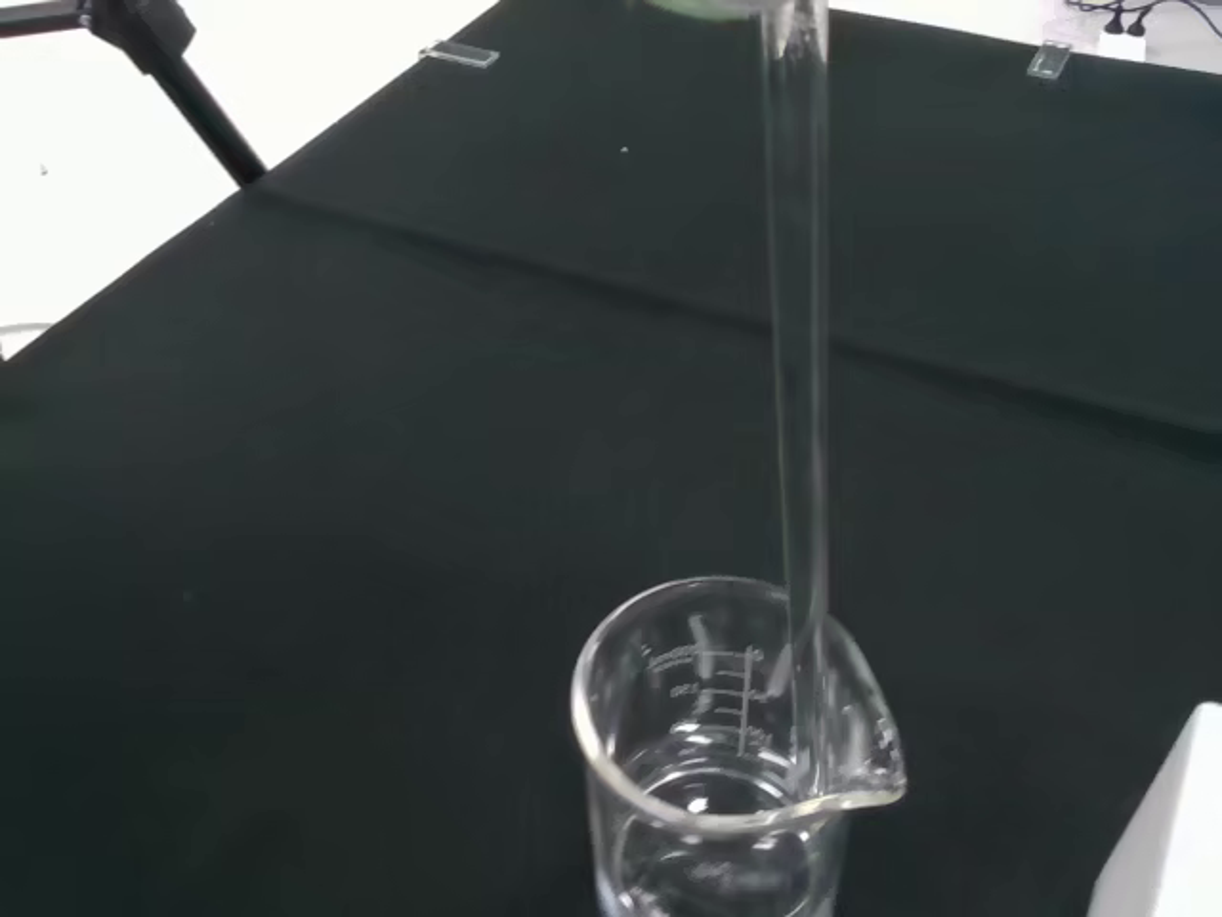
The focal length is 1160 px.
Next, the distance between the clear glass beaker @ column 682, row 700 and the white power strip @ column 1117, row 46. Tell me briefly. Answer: About 2490 millimeters apart.
